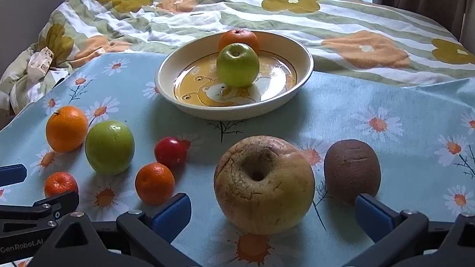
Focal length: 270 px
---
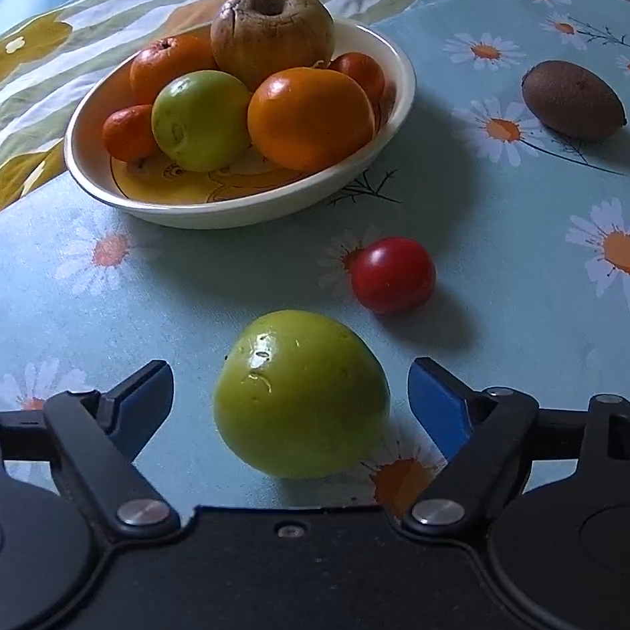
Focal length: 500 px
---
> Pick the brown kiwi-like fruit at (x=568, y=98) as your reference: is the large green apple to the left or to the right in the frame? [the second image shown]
left
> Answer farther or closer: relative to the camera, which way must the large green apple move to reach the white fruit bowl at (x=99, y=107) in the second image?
farther
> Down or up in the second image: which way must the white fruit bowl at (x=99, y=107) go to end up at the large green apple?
down
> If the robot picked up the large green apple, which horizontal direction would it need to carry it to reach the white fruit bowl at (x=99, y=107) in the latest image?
left
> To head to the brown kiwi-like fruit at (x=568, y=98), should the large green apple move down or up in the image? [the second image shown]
up
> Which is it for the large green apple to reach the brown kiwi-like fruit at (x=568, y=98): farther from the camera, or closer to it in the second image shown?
farther
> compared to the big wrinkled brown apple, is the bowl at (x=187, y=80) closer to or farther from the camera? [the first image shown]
farther
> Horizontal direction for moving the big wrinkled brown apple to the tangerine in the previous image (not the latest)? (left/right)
left
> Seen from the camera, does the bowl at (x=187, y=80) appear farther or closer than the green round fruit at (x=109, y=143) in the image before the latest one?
farther
